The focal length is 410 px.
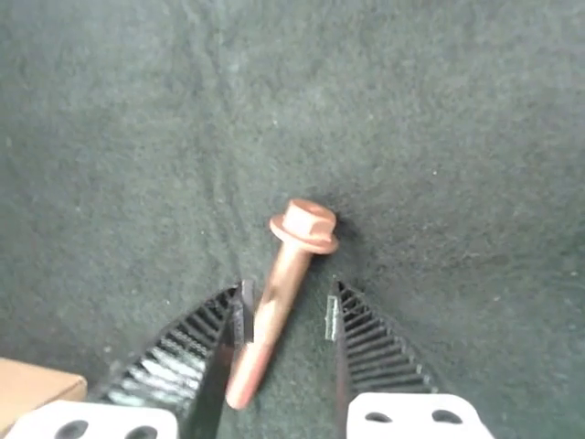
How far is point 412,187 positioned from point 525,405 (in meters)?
0.08

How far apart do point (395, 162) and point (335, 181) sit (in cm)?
2.1

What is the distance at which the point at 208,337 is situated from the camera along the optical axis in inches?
3.93

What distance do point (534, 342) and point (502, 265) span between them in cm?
2.6

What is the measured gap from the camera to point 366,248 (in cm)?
13.5

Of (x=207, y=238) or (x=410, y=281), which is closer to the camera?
(x=410, y=281)

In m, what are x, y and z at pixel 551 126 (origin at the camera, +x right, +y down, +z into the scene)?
(0.071, -0.023, 0.110)

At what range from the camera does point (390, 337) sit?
0.10 m

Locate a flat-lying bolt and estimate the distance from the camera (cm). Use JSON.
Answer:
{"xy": [304, 227], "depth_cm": 13.0}

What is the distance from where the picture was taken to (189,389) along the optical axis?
8.3cm

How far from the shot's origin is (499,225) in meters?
0.12

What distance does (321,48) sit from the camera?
127mm

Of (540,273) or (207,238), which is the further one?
(207,238)

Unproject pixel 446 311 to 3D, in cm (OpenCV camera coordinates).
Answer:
(5.0, 3.0, 12.9)

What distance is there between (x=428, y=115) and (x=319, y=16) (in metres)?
0.04

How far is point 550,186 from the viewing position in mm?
113

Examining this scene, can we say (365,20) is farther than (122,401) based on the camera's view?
Yes

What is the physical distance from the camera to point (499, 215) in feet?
0.39
